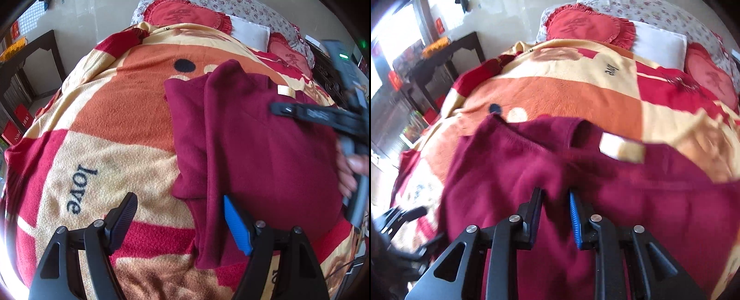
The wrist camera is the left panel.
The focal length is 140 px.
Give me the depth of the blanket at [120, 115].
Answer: approximately 152 millimeters
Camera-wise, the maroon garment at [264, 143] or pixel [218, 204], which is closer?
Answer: pixel [218, 204]
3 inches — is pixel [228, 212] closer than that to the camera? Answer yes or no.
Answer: no
